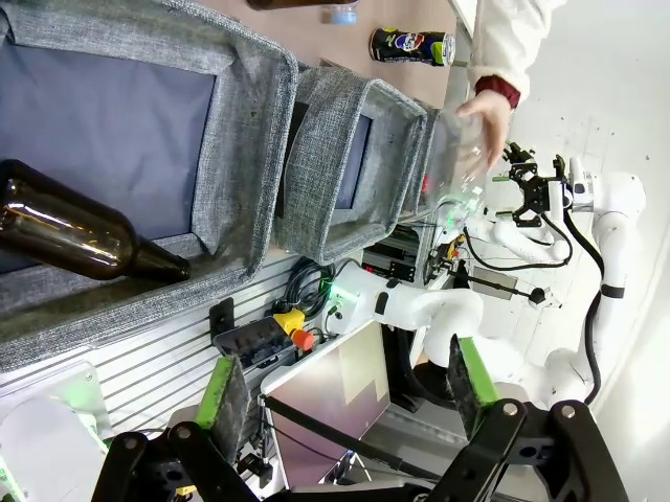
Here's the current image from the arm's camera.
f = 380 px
I need the depth offset of point (586, 69) relative to point (404, 160), please. I need it in mm. Reply in plain English. -> Just about 1987mm.
Say which is more distant from the camera: point (363, 211) or the brown bottle at (85, 235). Reply in plain English. -> Looks like point (363, 211).
Tell me the distance from the viewpoint to point (520, 442). I need it in mm. Reply in plain English. -> That's 85mm.
Give the depth of point (173, 135) relative to the camera. I need it in mm. Reply in plain English. -> 301mm or so.
depth from camera for point (565, 128)
I need it in mm. Reply in plain English. -> It's roughly 2943mm from the lens.
